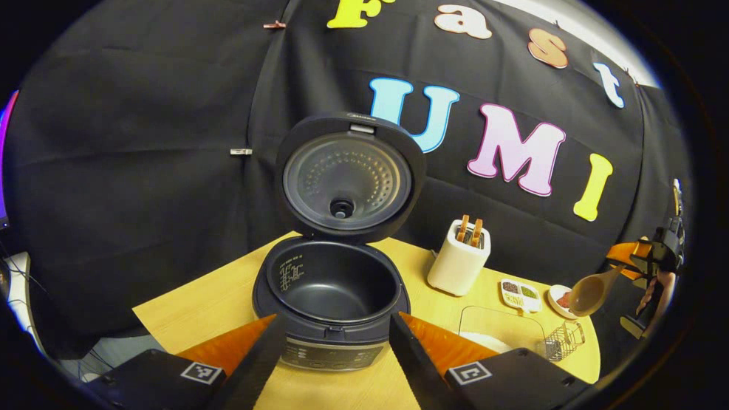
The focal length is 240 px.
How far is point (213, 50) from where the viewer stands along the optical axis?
0.56 metres

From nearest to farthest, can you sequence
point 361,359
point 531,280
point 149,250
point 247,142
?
point 361,359 → point 149,250 → point 531,280 → point 247,142

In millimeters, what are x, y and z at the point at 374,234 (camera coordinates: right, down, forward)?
(17, 59, 415)

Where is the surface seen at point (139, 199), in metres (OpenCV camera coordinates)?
(-0.750, -0.026, 0.519)

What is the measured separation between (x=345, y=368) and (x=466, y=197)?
2.293 feet

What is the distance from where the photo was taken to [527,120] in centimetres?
62.2

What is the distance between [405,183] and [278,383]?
0.40 m

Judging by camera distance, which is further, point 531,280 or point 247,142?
point 247,142

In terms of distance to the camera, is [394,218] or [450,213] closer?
[394,218]

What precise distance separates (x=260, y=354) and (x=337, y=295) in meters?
0.36

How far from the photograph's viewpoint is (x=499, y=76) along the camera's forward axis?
2.032 feet

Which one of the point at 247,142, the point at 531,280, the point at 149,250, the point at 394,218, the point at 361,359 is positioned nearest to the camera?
the point at 361,359

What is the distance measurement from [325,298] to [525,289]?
2.180ft

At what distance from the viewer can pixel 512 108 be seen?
634mm

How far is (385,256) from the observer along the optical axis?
0.43 metres

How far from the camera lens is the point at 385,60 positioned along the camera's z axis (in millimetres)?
743

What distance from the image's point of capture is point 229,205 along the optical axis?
35.99 inches

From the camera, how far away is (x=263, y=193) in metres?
0.96

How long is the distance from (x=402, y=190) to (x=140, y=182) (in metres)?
0.81

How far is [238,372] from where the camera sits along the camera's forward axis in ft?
0.21

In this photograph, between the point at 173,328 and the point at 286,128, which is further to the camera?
the point at 286,128

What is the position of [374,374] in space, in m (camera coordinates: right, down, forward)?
(0.026, 0.312, 0.290)

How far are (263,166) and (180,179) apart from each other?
37.1 centimetres
